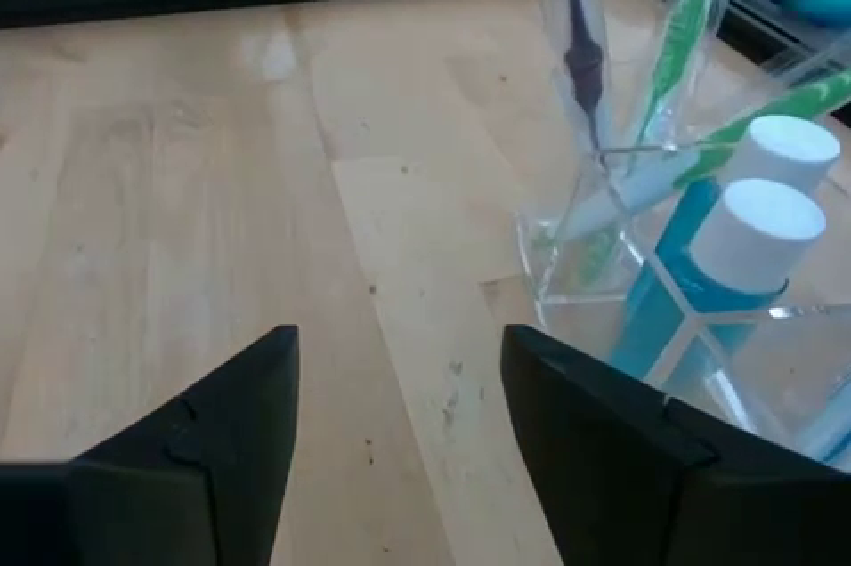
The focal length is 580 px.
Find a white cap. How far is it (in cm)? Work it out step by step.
Position in the image: (762, 225)
Opposite edges: (722, 284), (789, 187)
Span in pixels = sqrt((789 - 722)^2 + (284 - 187)^2) = 118 px
True span ≈ 2.9 cm
Distance = focal length * true span / span in pixels = 580 * 2.9 / 118 = 14.3 cm
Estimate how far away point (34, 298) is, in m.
0.242
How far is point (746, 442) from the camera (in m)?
0.062
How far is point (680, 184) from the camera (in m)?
0.201
